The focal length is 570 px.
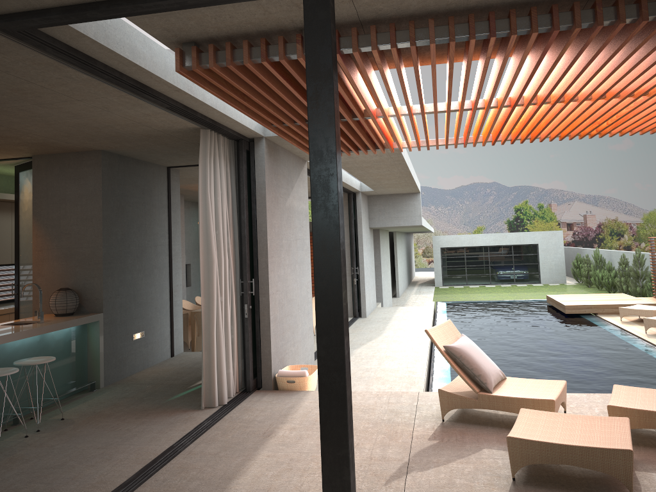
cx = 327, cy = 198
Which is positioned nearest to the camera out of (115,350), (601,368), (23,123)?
(23,123)

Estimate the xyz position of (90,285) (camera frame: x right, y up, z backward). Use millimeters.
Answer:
(-2975, -1089, -7095)

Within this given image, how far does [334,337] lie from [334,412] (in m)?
0.31

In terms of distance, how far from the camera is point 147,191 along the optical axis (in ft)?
27.1

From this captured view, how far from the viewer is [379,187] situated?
1388 cm

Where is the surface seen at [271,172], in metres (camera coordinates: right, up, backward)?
(-0.69, 0.33, -7.01)

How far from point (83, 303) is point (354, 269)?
27.5 feet

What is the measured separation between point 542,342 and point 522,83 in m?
7.42

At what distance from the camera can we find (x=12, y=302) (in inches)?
365

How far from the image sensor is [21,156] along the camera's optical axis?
24.4ft

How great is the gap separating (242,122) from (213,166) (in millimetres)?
638

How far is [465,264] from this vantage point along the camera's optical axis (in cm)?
3093

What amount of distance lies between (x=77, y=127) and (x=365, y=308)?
10092 mm

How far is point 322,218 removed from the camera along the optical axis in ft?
8.09

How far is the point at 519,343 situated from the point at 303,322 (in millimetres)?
4481

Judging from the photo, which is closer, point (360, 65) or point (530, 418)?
point (360, 65)

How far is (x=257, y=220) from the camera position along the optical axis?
672 cm

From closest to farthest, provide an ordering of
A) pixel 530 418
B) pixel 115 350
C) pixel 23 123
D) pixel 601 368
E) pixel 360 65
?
pixel 360 65, pixel 530 418, pixel 23 123, pixel 115 350, pixel 601 368

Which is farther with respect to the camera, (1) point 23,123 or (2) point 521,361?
(2) point 521,361

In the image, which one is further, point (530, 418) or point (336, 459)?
point (530, 418)

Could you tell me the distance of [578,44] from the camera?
3479mm

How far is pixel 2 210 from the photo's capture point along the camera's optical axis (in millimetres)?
8503

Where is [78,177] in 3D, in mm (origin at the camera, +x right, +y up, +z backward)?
(-3187, 273, -7230)
